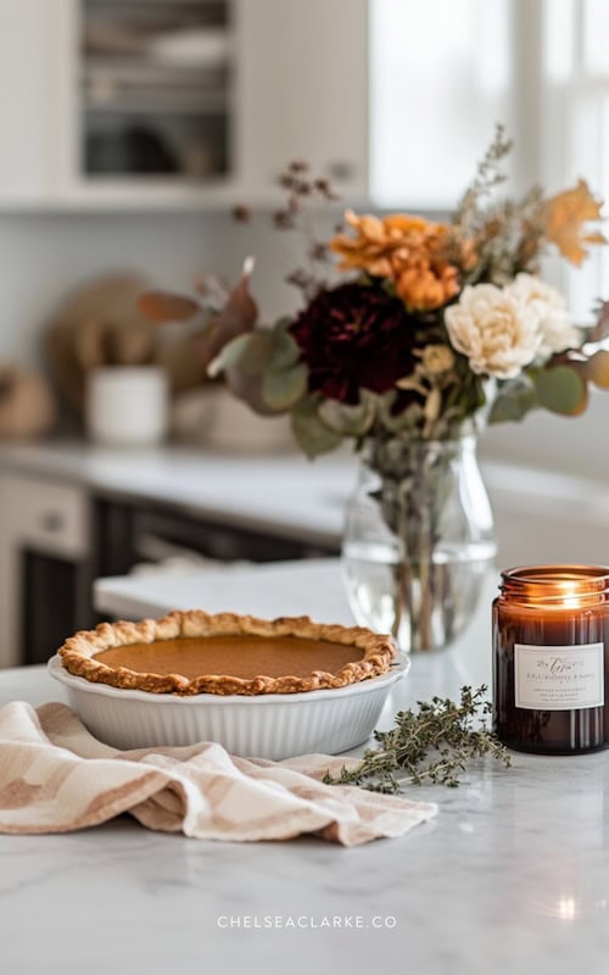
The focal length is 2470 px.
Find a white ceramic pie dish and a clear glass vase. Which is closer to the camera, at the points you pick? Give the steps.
White ceramic pie dish: pixel (233, 716), depth ≈ 181.4 cm
Clear glass vase: pixel (418, 540), depth ≈ 226.4 cm
Compare the depths: 181.4 < 226.4
Closer: white ceramic pie dish
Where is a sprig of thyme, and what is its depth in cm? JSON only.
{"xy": [426, 745], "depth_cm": 185.8}
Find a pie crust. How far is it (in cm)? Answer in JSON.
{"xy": [227, 627], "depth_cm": 203.1}
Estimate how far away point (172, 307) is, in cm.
225.5
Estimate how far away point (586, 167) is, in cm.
383.1
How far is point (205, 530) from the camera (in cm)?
363.1
